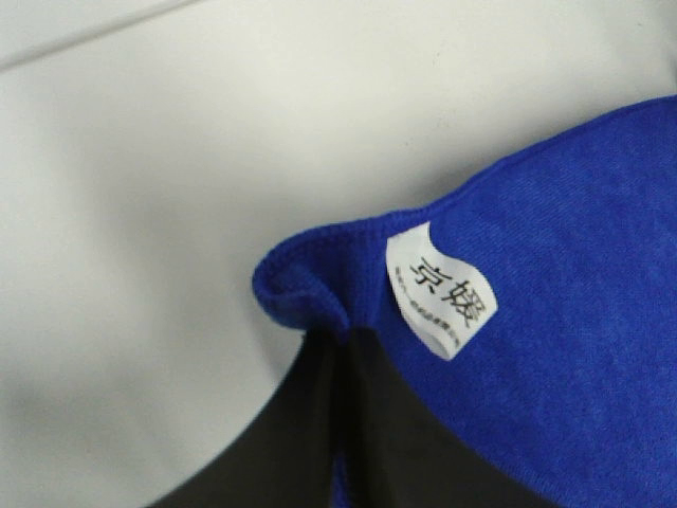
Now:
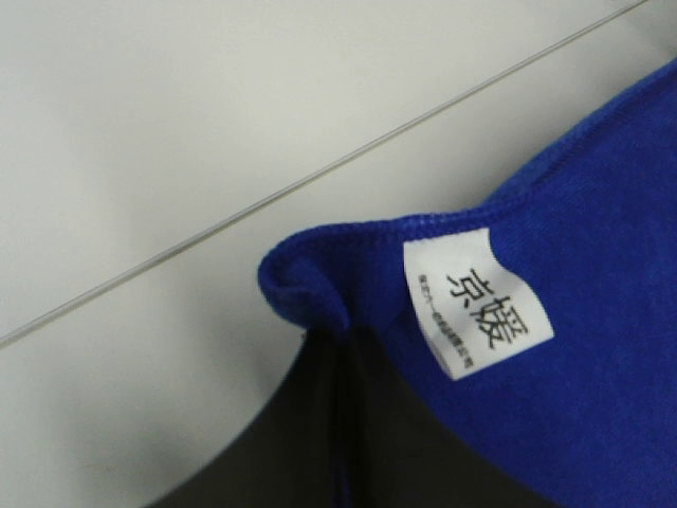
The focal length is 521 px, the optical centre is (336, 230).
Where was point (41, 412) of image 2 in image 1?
out of view
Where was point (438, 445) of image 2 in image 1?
on the gripper
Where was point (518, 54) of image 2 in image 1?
out of view
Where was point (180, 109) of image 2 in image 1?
out of view
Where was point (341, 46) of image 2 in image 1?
out of view
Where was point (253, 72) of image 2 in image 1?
out of view
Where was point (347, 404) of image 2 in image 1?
on the gripper
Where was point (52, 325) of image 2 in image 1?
out of view
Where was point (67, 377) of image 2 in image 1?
out of view
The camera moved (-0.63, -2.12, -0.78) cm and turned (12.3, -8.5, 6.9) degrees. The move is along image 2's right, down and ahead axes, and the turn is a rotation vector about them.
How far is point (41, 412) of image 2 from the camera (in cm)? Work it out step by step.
In image 1: out of view, so can't triangulate
Depth by eye ≈ 19.7 cm
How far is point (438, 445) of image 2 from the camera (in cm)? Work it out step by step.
In image 1: it moves with the camera, so can't triangulate
Depth by eye ≈ 7.3 cm
